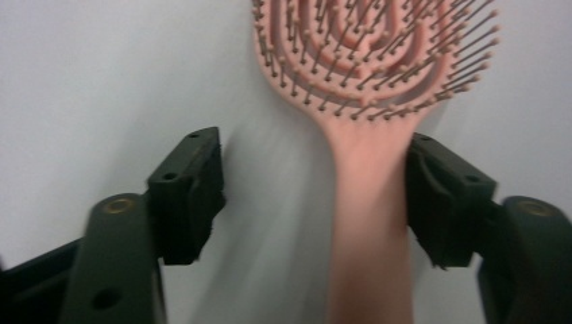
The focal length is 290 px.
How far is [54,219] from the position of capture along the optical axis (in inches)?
4.05

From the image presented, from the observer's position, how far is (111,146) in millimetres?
105

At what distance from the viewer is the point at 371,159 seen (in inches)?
3.33

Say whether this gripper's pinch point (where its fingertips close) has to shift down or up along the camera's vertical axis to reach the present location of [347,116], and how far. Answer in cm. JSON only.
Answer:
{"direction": "up", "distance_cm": 2.1}

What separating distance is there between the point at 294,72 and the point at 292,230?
5.3 cm

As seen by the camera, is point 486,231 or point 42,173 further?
point 42,173

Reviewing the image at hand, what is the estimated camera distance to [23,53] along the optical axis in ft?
0.352

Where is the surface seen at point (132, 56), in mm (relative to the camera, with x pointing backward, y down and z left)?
(-108, -39, 57)

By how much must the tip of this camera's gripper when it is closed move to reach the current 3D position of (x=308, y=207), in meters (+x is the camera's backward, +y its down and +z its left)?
(0.010, 0.008, 0.002)

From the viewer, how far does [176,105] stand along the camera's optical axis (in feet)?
0.349

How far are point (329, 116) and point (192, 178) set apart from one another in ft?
0.141

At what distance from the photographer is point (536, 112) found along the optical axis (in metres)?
0.107

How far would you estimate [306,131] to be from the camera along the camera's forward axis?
0.106 m

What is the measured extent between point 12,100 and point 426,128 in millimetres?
151

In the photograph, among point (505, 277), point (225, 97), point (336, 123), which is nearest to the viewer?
point (505, 277)

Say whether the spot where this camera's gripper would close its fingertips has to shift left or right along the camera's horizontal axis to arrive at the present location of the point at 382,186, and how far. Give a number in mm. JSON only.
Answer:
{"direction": "right", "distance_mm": 18}

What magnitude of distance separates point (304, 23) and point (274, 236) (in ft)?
0.230

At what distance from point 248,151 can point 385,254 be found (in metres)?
0.056

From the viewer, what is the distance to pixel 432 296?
102 mm

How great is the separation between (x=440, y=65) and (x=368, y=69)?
2.2 cm

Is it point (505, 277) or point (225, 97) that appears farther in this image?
point (225, 97)

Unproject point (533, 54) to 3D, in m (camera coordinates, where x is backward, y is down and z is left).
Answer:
(-0.109, -0.040, -0.093)

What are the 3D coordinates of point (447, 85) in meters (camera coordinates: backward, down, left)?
(-0.087, -0.023, -0.048)

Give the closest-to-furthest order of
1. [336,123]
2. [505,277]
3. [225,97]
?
[505,277], [336,123], [225,97]

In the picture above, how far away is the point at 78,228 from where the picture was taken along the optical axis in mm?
103

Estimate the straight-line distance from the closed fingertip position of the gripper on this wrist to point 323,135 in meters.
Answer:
0.019

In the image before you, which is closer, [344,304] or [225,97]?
[344,304]
